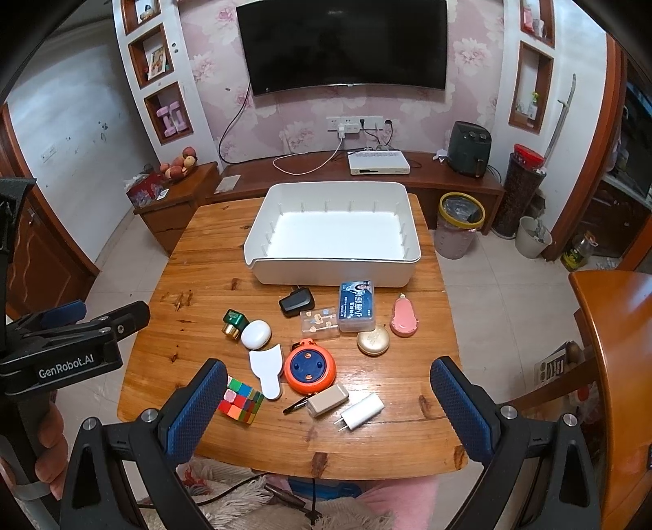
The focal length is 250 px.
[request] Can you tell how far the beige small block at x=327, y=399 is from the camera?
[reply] 316 mm.
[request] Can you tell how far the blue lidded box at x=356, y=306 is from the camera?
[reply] 392 mm.
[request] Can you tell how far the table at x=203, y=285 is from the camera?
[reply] 498 mm.
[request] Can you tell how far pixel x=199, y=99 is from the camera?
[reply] 993 mm.
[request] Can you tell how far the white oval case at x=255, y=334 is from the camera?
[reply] 400 mm.
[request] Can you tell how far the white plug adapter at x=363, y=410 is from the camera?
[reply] 298 mm.
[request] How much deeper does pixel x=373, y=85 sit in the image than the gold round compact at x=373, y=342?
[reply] 651 mm.
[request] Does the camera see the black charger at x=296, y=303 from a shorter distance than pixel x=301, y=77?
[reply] Yes.
